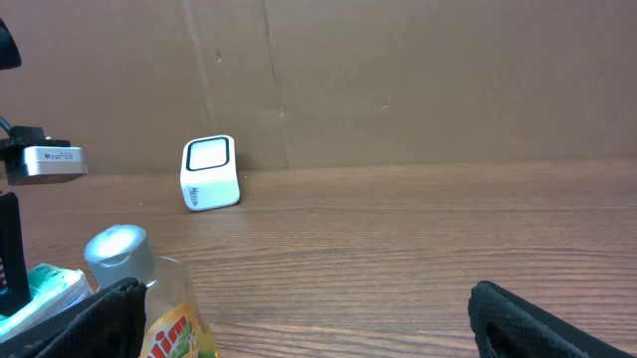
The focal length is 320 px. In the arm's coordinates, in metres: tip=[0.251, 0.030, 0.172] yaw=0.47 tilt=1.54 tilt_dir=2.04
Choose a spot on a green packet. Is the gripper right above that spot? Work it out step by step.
Green packet: at (58, 284)
Going straight down, the gripper lands: below the image
Error right in the image ≈ -0.201 m
Error up in the image ≈ 0.108 m
Image right, in the arm's axes = (cos(yaw), sin(yaw)) = (cos(0.47), sin(0.47)) = (0.892, 0.453)
Image up, in the arm's axes = (-sin(yaw), cos(yaw)) = (-0.453, 0.892)
Move = error right · image right + error up · image up = -0.201 · (0.892, 0.453) + 0.108 · (-0.453, 0.892) = (-0.228, 0.005) m
Target = tip + move = (0.251, 0.030) + (-0.228, 0.005) = (0.023, 0.035) m
Length of the move = √((-0.228)² + 0.005²) = 0.228 m
Lined up (within 0.02 m)? 0.228 ≥ 0.02, so no
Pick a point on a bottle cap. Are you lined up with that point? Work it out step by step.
Bottle cap: at (117, 252)
Going straight down, the gripper lands: below the image
Error right in the image ≈ -0.116 m
Error up in the image ≈ 0.075 m
Image right, in the arm's axes = (cos(yaw), sin(yaw)) = (cos(0.47), sin(0.47)) = (0.892, 0.453)
Image up, in the arm's axes = (-sin(yaw), cos(yaw)) = (-0.453, 0.892)
Move = error right · image right + error up · image up = -0.116 · (0.892, 0.453) + 0.075 · (-0.453, 0.892) = (-0.137, 0.014) m
Target = tip + move = (0.251, 0.030) + (-0.137, 0.014) = (0.114, 0.044) m
Length of the move = √((-0.137)² + 0.014²) = 0.138 m
Lined up (within 0.02 m)? 0.138 ≥ 0.02, so no
